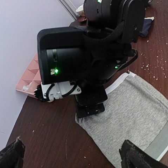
<question>In 3D, how far are the fingertips from the grey underwear at x=137, y=115?
[1] 9.8 cm [2] 38.9 cm [3] 19.6 cm</question>
<answer>3</answer>
